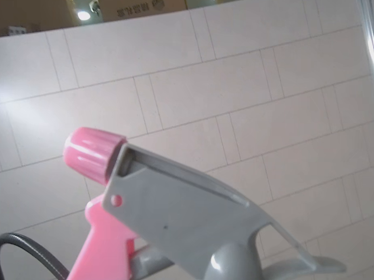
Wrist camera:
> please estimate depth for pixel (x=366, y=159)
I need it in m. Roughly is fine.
Estimated at 0.69 meters.
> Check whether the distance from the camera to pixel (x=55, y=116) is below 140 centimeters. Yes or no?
yes
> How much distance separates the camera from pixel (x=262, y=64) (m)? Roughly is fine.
Maybe 0.68 meters.
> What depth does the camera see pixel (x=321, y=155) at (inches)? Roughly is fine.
Roughly 27 inches from the viewpoint.
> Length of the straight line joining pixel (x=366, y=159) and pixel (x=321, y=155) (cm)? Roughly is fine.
roughly 14 centimeters
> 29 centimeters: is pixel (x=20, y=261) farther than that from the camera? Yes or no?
yes
